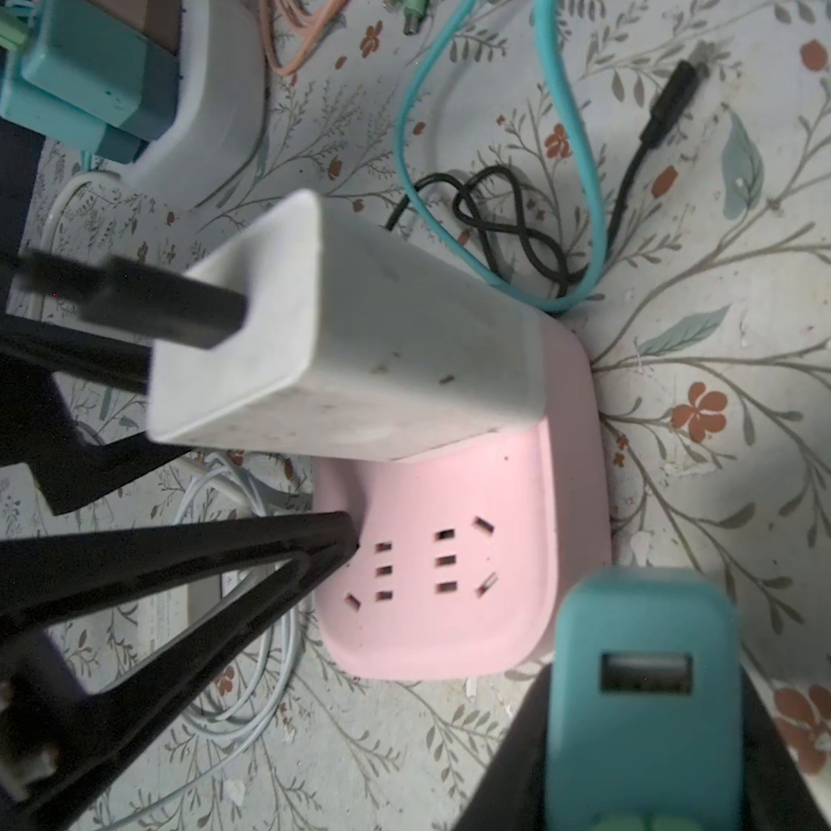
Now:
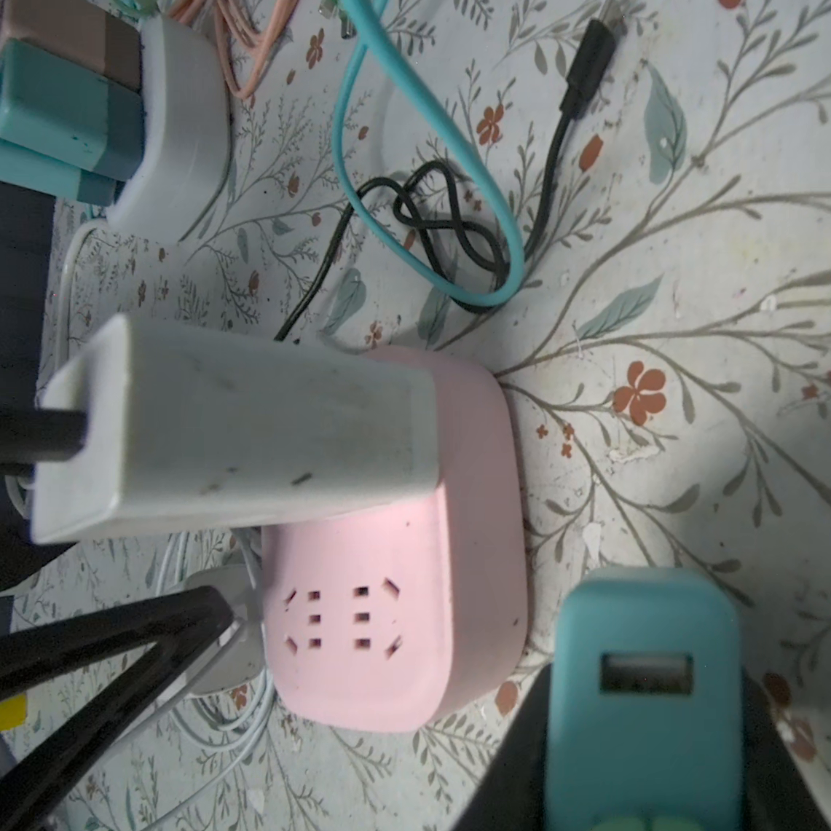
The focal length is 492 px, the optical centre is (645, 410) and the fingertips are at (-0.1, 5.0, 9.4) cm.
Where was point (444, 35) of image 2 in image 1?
[516, 48]
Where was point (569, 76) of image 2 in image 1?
[652, 107]
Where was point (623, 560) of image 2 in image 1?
[665, 566]
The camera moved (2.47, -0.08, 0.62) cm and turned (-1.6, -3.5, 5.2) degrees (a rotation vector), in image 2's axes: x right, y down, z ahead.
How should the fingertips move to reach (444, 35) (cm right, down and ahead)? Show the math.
In image 1: (516, 48)
Lens distortion: small
Without the rotation = (516, 48) rotated by (1.6, 3.5, -5.2) degrees = (512, 45)
Shift in x = 512 - 444 = 68 px
Pixels from centre = 512 - 645 = -133 px
Depth = (focal length * move right - pixels from centre * move ahead) / shift = (492 * 2.47 - (-133) * 0.62) / 68 = (1215.24 - (-82.46)) / 68 = 1297.7 / 68 = 19.1 cm
Right of the camera: about -7.8 cm
Down from the camera: about -13.7 cm
From the fingertips = (right, down, depth) - fingertips = (-7.8, -13.7, 19.1) - (-0.1, 5.0, 9.4) = (-7.7, -18.7, 9.7) cm
Is that point where the fingertips would close? no
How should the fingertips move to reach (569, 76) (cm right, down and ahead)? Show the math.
In image 1: (652, 107)
Lens distortion: small
Without the rotation = (652, 107) rotated by (1.6, 3.5, -5.2) degrees = (654, 87)
Shift in x = 654 - 569 = 85 px
Pixels from centre = 654 - 645 = 9 px
Depth = (focal length * move right - pixels from centre * move ahead) / shift = (492 * 2.47 - 9 * 0.62) / 85 = (1215.24 - 5.58) / 85 = 1209.66 / 85 = 14.2 cm
Right of the camera: about -2.2 cm
Down from the camera: about -9.1 cm
From the fingertips = (right, down, depth) - fingertips = (-2.2, -9.1, 14.2) - (-0.1, 5.0, 9.4) = (-2.1, -14.1, 4.8) cm
Is that point where the fingertips would close? no
